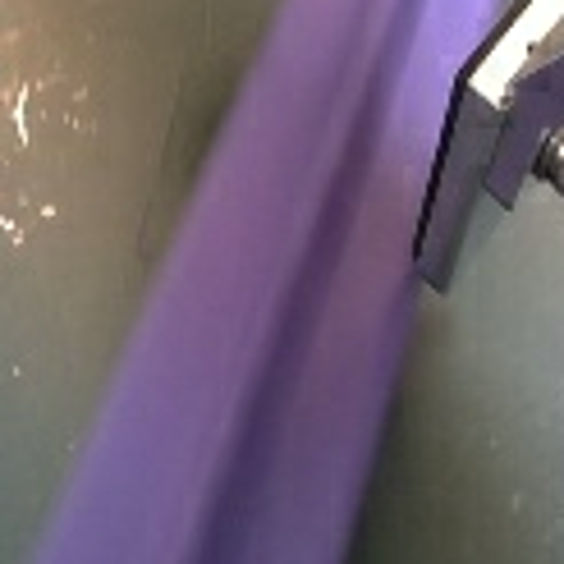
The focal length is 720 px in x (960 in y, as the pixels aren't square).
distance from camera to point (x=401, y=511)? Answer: It's roughly 14 centimetres from the lens.
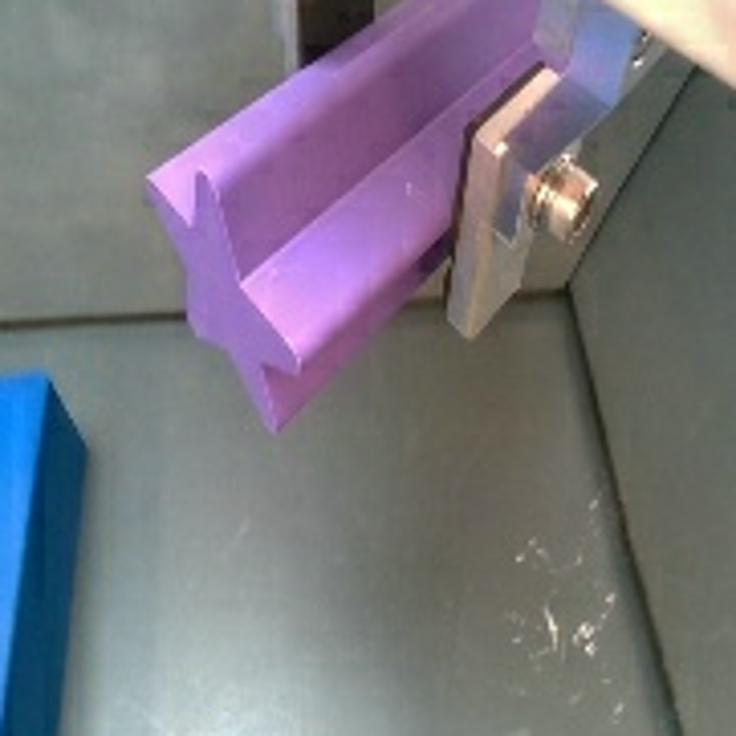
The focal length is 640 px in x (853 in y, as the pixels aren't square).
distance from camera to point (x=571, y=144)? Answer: It's roughly 11 centimetres from the lens.
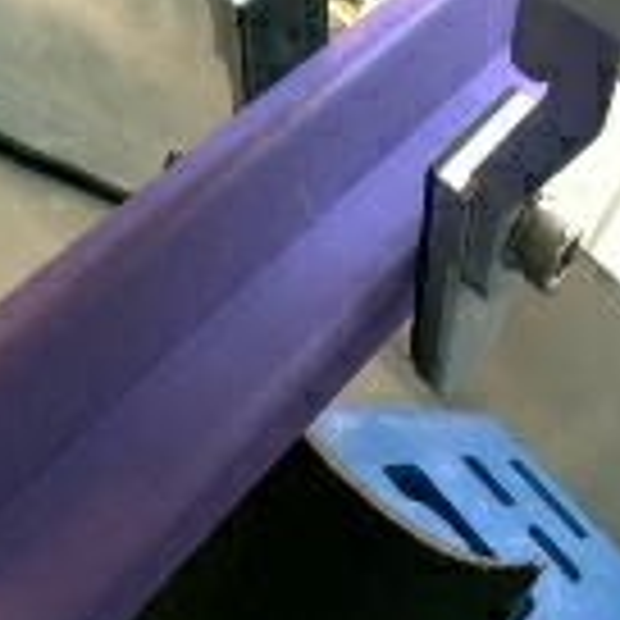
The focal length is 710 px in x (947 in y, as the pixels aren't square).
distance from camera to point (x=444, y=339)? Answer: It's roughly 13 centimetres from the lens.
